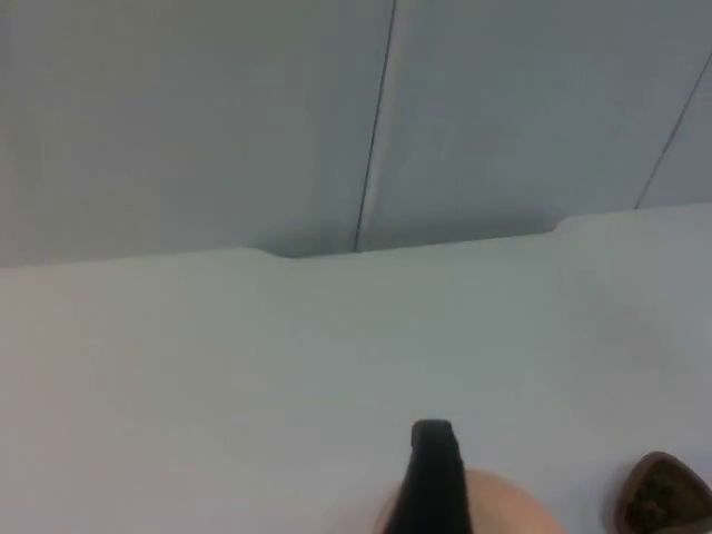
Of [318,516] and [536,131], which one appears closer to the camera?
[318,516]

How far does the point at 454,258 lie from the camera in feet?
2.634

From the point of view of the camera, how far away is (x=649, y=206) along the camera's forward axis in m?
0.939

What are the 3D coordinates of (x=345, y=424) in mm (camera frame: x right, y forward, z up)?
(-13, 601, -128)

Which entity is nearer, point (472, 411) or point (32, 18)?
point (32, 18)

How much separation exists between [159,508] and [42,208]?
31.0cm

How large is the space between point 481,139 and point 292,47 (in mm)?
249

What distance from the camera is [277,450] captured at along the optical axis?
57.2 cm

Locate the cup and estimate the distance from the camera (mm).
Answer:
(662, 495), 576 mm

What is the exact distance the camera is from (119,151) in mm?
631

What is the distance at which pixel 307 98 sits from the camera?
650 mm

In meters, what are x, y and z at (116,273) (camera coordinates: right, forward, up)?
(-0.250, 0.702, 0.006)

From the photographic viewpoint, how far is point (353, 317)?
703 mm

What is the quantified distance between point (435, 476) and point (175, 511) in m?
0.473

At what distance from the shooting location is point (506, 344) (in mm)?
706

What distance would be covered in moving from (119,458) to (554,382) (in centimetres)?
40.6

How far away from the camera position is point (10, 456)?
533 millimetres

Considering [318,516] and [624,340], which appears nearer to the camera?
[318,516]
